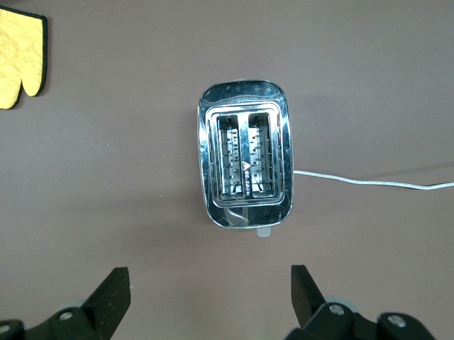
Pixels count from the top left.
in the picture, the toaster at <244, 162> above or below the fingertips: above
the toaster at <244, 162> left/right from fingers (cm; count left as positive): -4.0
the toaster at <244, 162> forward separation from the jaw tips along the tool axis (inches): 11.8
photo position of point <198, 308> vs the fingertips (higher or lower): lower
